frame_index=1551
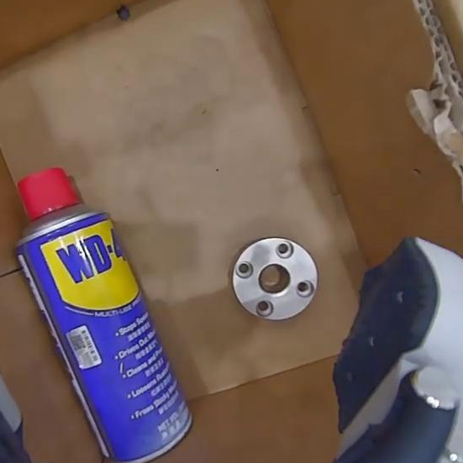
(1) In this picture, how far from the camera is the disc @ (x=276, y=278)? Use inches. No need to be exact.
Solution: 11
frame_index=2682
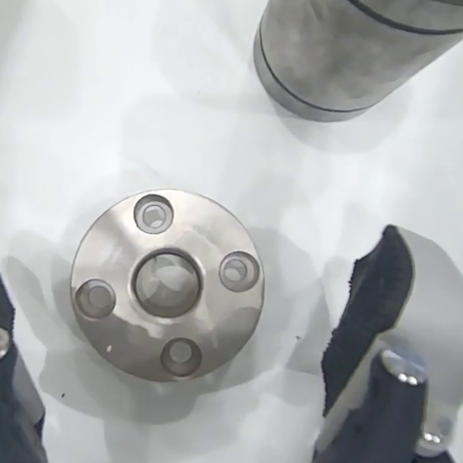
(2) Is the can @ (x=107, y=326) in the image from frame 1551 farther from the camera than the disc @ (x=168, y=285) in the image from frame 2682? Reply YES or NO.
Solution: YES
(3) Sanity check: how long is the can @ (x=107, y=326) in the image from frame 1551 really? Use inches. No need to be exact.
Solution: 8
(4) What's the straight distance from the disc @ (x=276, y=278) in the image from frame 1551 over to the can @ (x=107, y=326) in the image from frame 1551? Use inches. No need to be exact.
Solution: 5
